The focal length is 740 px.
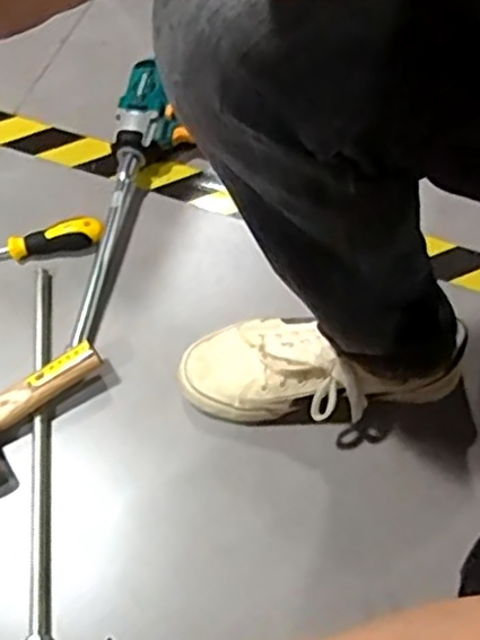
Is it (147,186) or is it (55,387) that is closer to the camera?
(55,387)

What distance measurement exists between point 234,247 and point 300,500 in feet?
0.932

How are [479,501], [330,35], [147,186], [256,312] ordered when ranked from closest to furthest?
[330,35], [479,501], [256,312], [147,186]

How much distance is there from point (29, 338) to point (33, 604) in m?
0.267

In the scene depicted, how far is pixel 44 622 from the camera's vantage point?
2.063ft

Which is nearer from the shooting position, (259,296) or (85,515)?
(85,515)

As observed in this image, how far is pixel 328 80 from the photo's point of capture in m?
0.359

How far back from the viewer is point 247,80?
35.0 cm

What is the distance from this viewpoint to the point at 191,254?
2.673 ft

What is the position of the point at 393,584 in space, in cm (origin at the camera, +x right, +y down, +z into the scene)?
(13.2, 22.9, 64.1)

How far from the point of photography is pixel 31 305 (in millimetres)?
782

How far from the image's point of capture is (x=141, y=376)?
742mm

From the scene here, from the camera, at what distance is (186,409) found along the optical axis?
2.410 feet

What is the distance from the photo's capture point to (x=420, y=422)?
2.326 feet

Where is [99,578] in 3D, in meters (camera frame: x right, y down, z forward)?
(-0.125, 0.231, 0.654)

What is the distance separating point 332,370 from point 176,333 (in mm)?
197

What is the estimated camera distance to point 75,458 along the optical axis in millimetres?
703

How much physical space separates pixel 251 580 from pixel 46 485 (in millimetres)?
209

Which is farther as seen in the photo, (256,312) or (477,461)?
(256,312)

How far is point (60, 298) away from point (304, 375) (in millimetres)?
283

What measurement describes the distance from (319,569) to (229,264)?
0.327 m

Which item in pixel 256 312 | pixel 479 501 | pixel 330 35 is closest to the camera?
pixel 330 35

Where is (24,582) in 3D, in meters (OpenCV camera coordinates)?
(-0.192, 0.234, 0.649)
